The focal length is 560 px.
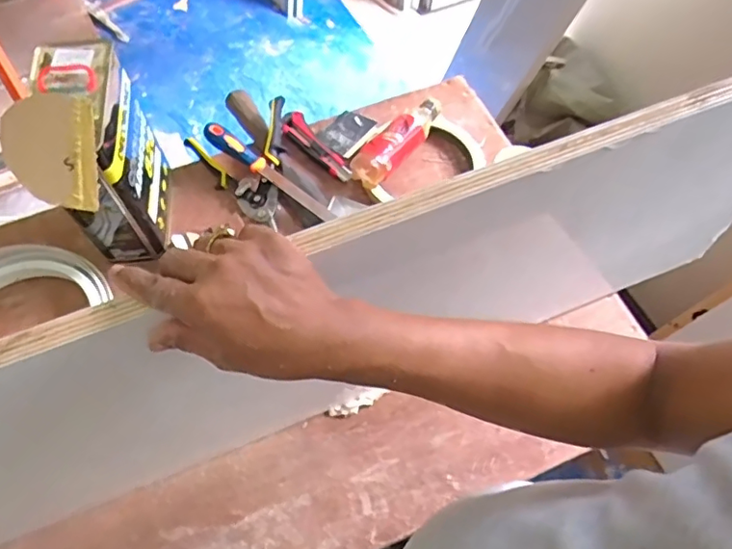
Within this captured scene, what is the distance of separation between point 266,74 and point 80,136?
1.625 metres

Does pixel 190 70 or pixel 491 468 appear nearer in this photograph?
pixel 491 468

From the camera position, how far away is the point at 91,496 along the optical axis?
636mm

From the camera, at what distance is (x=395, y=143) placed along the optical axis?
80.1 centimetres

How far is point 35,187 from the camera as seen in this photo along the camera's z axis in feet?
1.852

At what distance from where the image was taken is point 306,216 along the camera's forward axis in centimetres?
80.2

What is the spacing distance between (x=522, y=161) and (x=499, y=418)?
192mm

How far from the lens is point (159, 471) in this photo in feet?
2.163

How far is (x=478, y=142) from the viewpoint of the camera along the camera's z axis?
881mm

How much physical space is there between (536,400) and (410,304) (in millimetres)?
526

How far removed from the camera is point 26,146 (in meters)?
0.553

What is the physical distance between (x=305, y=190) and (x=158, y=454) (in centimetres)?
41.4

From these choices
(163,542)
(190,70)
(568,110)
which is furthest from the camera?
(190,70)

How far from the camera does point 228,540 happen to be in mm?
624

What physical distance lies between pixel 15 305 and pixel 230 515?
415 millimetres

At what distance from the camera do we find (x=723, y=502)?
239 millimetres

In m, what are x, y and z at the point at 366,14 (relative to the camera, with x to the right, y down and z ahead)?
(0.001, -1.010, 2.169)

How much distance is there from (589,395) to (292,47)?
2014mm

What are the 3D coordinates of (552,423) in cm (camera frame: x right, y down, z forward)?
(12.8, 10.3, 38.9)

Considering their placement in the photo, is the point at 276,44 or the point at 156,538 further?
the point at 276,44

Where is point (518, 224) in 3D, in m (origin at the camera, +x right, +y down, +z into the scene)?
(0.205, -0.067, 0.759)

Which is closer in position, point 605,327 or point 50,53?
point 50,53

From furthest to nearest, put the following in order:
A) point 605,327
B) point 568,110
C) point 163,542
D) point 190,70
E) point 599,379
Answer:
1. point 190,70
2. point 568,110
3. point 605,327
4. point 163,542
5. point 599,379
